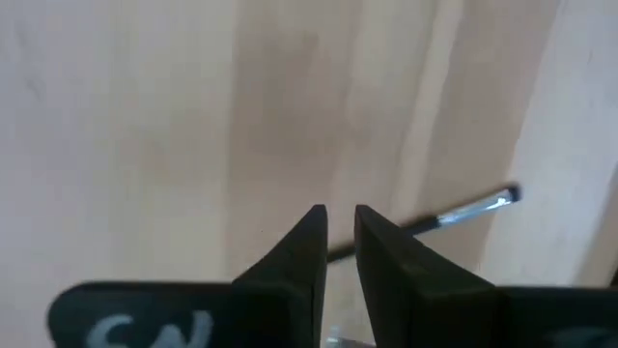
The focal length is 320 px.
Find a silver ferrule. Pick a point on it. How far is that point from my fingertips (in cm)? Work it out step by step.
Where the fingertips would meet: pixel (337, 228), depth ≈ 10.9 cm
Silver ferrule: pixel (500, 198), depth ≈ 15.5 cm
Forward = object depth - fingertip depth = 15.5 - 10.9 = 4.6 cm
Right of the fingertips ≈ 8.5 cm
Down from the fingertips ≈ -0.7 cm
Straight-line distance = √(forward² + right² + down²) = √(4.6² + 8.5² + (-0.7)²) = 9.7 cm
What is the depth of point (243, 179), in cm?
13.2
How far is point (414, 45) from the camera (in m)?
0.126
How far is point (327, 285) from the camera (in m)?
0.154
